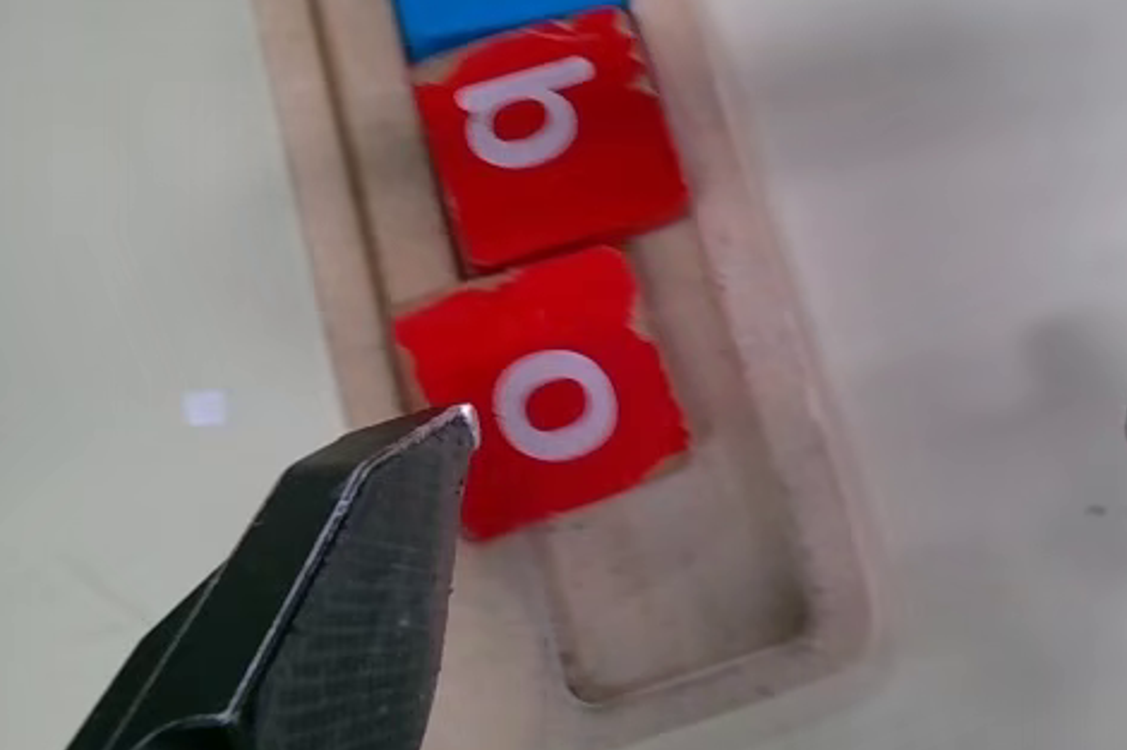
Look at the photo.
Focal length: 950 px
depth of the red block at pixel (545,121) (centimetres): 13
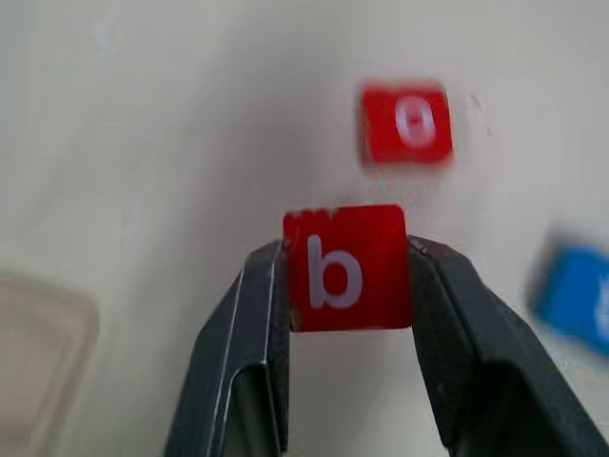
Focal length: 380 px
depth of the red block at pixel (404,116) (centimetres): 13
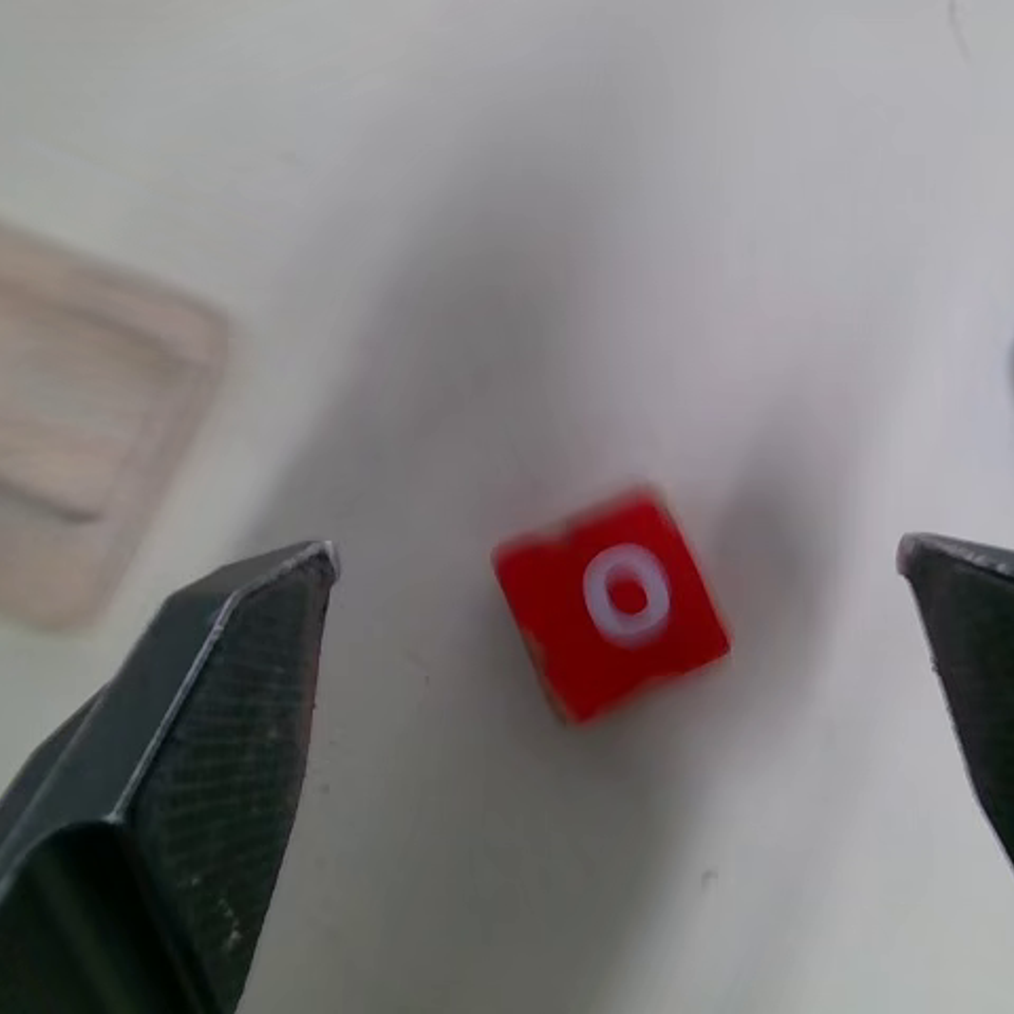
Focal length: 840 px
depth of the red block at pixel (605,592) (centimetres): 13
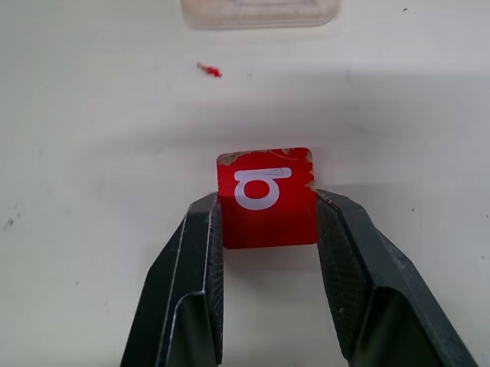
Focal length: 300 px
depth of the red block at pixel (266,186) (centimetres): 10
